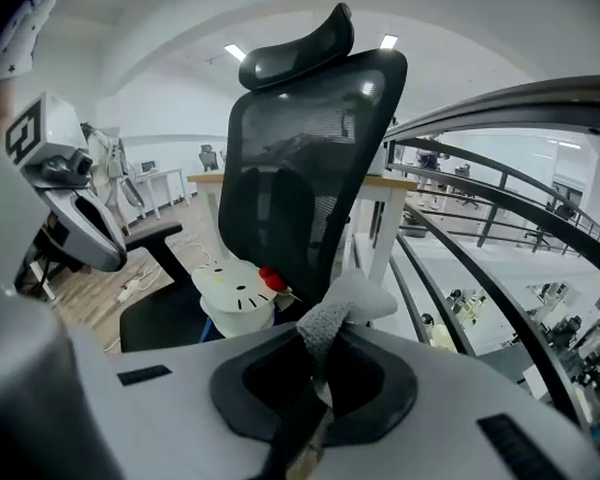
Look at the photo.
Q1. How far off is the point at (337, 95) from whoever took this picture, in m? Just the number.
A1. 0.230

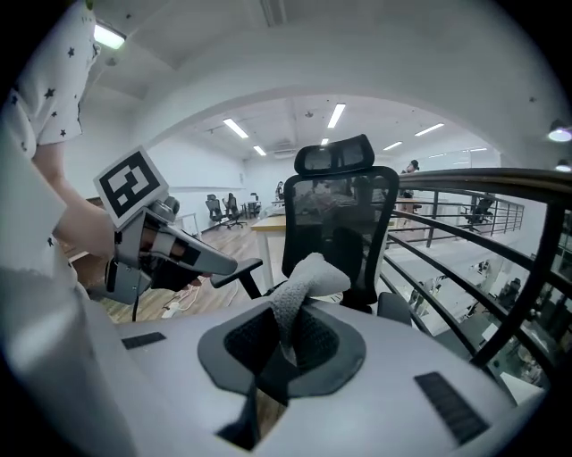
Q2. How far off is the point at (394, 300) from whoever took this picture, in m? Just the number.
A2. 0.286

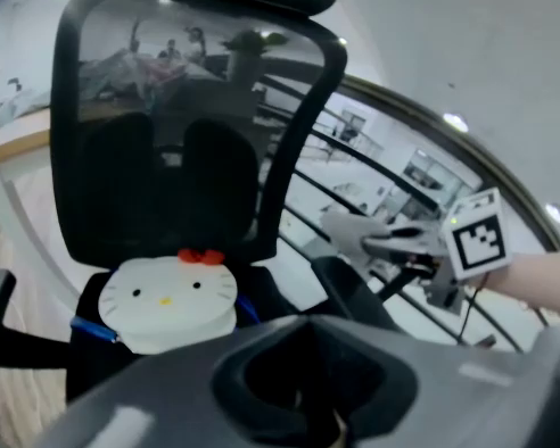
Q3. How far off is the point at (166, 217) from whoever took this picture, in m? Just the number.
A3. 0.291

